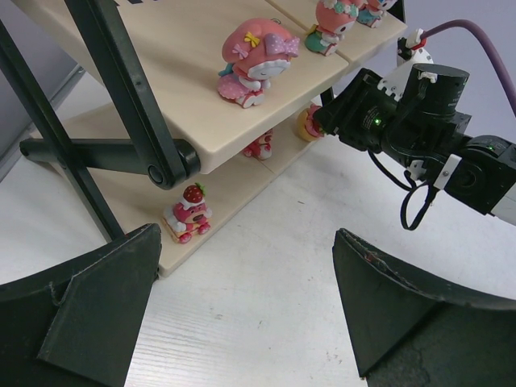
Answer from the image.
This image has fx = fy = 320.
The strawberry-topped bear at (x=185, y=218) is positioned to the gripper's left.
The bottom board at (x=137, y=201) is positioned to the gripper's left.
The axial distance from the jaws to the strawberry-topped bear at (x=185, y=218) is 0.12 m.
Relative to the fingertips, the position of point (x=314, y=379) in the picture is lower.
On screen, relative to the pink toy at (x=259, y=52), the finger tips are lower.
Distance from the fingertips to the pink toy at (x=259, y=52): 0.10 m.
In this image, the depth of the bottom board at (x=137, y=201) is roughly 0.38 m.
